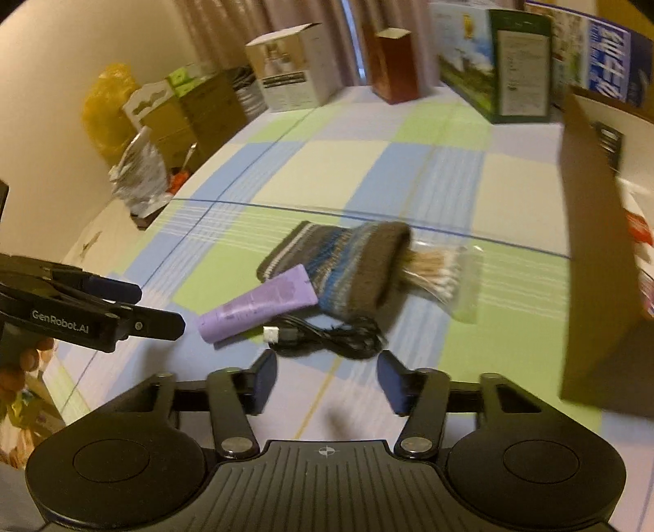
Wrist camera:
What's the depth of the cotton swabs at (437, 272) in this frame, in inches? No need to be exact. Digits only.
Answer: 10
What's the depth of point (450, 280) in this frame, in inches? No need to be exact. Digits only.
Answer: 9
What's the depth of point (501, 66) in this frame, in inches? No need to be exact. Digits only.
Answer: 12
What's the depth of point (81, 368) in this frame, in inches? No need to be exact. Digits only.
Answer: 12
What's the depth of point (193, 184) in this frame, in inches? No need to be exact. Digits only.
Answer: 20
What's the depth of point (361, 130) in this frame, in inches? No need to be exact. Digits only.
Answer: 18
